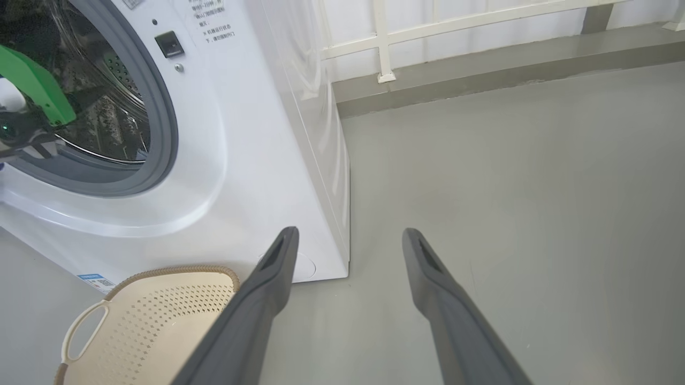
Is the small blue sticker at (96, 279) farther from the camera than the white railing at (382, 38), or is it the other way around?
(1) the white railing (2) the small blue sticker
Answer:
(1)
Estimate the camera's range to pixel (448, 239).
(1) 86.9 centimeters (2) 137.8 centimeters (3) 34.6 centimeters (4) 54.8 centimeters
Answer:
(4)
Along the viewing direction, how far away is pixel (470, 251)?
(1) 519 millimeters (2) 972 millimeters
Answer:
(1)
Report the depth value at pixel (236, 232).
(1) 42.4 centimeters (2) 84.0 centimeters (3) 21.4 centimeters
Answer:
(1)
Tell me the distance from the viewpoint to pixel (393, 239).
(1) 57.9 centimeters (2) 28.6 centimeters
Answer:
(1)
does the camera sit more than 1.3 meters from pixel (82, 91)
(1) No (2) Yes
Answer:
(1)
